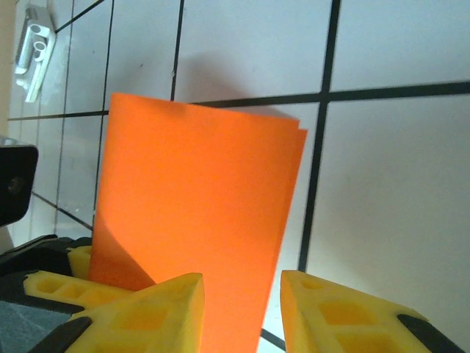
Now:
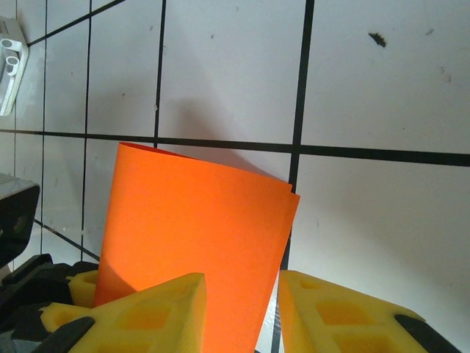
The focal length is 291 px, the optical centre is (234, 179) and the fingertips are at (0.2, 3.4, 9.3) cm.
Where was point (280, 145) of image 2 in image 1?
[306, 95]
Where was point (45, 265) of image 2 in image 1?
[49, 239]
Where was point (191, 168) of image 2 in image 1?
[194, 117]
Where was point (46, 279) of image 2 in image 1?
[46, 248]
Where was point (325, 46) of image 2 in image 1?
out of view
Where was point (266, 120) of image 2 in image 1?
[291, 70]
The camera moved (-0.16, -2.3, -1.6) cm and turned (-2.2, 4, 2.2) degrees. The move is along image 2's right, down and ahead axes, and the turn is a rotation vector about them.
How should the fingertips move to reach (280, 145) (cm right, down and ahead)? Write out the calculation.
Match in image 1: (306, 95)
Lens distortion: small
With the camera's turn undone = (306, 95) rotated by (2.2, -4, -2.2) degrees = (282, 82)
Disparity in y = 82 - 145 = -63 px
Pixels from centre = 82 - 179 = -97 px
Depth = (focal length × move down - pixels from centre × move ahead) / disparity = (291 × (-2.3) - (-97) × (-1.6)) / (-63) = (-669.3 - 155.2) / (-63) = -824.5 / (-63) = 13.1 cm
Right of the camera = (x - centre x) × depth / focal length = (280 - 234) × 13.1 / 291 = 2.1 cm
Down from the camera = (y - centre y) × depth / focal length = (145 - 179) × 13.1 / 291 = -1.5 cm
From the fingertips = (right, down, depth) - fingertips = (2.1, -1.5, 13.1) - (0.2, 3.4, 9.3) = (1.9, -4.9, 3.8) cm
Between the fingers? no
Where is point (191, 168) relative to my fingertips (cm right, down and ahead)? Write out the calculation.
Match in image 1: (194, 117)
Lens distortion: small
With the camera's turn undone = (194, 117) rotated by (2.2, -4, -2.2) degrees = (170, 106)
Disparity in y = 106 - 168 = -62 px
Pixels from centre = 106 - 179 = -73 px
Depth = (focal length × move down - pixels from centre × move ahead) / disparity = (291 × (-2.3) - (-73) × (-1.6)) / (-62) = (-669.3 - 116.8) / (-62) = -786.1 / (-62) = 12.7 cm
Right of the camera = (x - centre x) × depth / focal length = (191 - 234) × 12.7 / 291 = -1.9 cm
Down from the camera = (y - centre y) × depth / focal length = (168 - 179) × 12.7 / 291 = -0.5 cm
From the fingertips = (right, down, depth) - fingertips = (-1.9, -0.5, 12.7) - (0.2, 3.4, 9.3) = (-2.1, -3.9, 3.4) cm
Between the fingers? no
